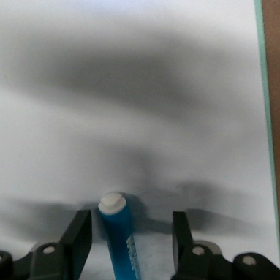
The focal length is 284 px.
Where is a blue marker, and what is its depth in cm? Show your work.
Position in the image: (122, 248)
Edges: (109, 250), (133, 243)
Size in pixels = √((133 - 109)² + (250 - 243)²) = 25 px
Real size ≈ 1.4 cm
Depth = focal length · real size / size in pixels = 284 · 1.4 / 25 = 15.9 cm
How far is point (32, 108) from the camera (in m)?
0.14
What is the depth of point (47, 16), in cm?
13.2
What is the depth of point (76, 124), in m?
0.15
